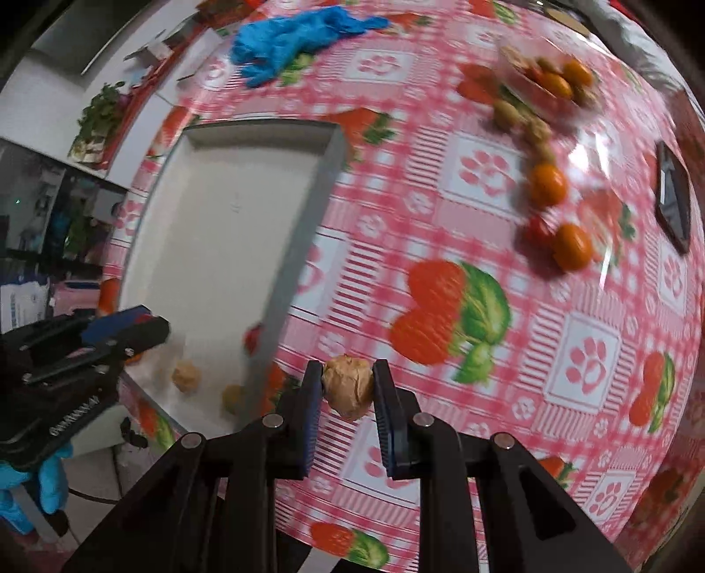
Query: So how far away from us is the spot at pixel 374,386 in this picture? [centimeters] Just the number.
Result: 10.5
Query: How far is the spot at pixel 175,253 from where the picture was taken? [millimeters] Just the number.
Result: 253
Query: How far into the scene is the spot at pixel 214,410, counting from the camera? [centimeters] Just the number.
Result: 22.6
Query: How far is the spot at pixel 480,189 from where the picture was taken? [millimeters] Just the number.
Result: 185
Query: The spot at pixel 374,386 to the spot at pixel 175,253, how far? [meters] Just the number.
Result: 0.263
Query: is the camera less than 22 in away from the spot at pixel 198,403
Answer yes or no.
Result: Yes
